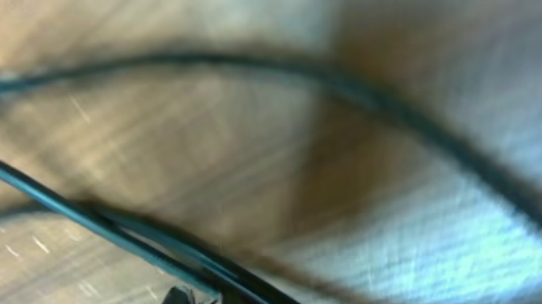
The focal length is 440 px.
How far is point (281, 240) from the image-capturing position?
0.365ft

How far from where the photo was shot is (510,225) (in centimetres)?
9.8

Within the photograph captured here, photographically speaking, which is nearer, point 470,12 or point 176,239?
point 470,12

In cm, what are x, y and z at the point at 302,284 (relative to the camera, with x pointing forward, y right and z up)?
(11.4, 0.8, -3.4)

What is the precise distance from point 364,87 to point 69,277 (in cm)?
10.7

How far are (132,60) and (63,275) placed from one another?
0.076 m

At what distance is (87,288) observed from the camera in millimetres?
132

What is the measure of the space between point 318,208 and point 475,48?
0.047 metres

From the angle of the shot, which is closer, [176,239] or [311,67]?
[311,67]

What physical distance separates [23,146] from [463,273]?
12.0 cm

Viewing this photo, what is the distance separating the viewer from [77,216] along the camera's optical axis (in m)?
0.120

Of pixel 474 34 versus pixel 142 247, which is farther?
pixel 142 247

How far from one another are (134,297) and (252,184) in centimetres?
5.6

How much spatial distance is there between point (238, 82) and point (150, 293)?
0.070 meters

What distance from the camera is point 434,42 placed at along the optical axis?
0.295 ft

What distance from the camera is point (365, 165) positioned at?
101 millimetres

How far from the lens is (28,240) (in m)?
0.131

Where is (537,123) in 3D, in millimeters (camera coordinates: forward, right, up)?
(91, 51, 5)

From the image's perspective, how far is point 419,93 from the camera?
0.093m

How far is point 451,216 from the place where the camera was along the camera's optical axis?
0.100m

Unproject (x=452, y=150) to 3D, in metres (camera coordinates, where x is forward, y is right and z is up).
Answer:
(0.096, 0.037, 0.000)
